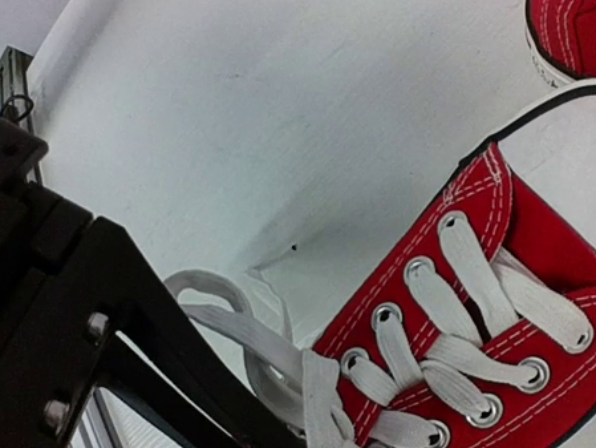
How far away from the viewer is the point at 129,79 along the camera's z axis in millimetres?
327

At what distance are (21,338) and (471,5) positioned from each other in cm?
20.4

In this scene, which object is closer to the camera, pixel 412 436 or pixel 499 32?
pixel 412 436

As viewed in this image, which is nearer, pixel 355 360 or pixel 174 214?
pixel 355 360

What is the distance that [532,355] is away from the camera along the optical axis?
0.105 meters

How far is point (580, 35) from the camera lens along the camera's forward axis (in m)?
0.104

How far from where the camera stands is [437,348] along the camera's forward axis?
0.387 feet

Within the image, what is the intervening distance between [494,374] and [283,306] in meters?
0.111

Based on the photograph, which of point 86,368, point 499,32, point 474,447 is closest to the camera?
point 86,368

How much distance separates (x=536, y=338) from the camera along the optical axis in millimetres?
105

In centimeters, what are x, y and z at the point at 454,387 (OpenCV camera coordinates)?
(4.2, 4.3, 11.1)

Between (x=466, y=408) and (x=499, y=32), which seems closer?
(x=466, y=408)

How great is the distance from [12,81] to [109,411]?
1.412 ft

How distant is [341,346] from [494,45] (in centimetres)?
13.7

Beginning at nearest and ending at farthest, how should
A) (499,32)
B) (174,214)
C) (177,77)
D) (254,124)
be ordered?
(499,32)
(254,124)
(174,214)
(177,77)

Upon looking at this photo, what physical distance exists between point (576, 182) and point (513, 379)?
0.055 m

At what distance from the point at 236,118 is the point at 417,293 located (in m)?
0.162

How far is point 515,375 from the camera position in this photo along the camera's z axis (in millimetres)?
105

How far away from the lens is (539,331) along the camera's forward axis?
10.5 cm

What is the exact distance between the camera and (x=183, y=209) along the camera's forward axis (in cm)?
26.0

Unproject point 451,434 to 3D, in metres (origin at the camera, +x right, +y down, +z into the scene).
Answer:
(0.041, 0.057, 0.110)

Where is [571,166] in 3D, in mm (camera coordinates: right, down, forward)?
(73, -16, 107)

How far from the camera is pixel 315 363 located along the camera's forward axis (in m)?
0.129
